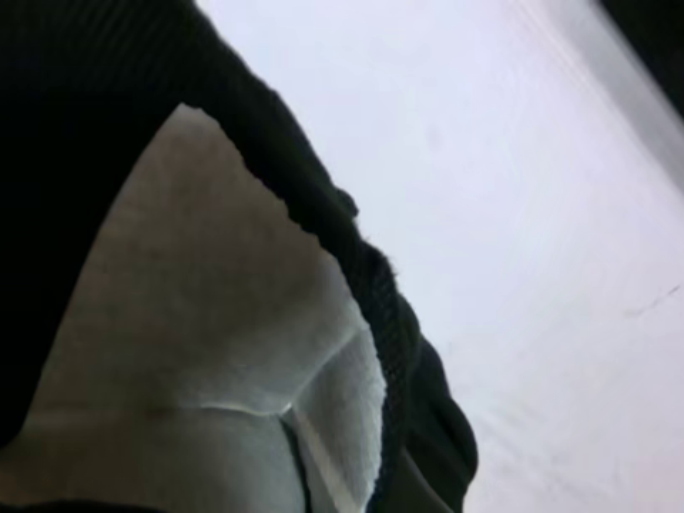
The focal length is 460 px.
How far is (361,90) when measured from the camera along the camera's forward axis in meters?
0.236

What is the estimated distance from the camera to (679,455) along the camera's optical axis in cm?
40.5

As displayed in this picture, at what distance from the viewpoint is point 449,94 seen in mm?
235

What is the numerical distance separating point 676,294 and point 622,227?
7.0cm

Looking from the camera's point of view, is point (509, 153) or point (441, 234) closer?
point (509, 153)

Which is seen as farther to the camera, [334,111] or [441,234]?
[441,234]

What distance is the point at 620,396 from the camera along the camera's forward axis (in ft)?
1.194

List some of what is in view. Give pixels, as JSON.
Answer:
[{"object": "ribbed hem", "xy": [366, 285]}]

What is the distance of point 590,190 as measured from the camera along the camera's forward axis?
0.262 m

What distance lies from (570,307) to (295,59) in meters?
0.234

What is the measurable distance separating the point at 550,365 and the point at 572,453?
125mm

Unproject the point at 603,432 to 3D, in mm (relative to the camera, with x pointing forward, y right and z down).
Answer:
(392, 217, 146)

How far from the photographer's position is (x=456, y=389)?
14.60 inches

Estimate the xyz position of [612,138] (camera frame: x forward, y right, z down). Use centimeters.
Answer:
(24.4, 13.9, -6.1)

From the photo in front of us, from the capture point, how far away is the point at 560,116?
0.238 m

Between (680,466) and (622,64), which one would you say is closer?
(622,64)

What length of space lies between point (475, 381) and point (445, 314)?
77mm

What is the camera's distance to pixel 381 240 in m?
0.290
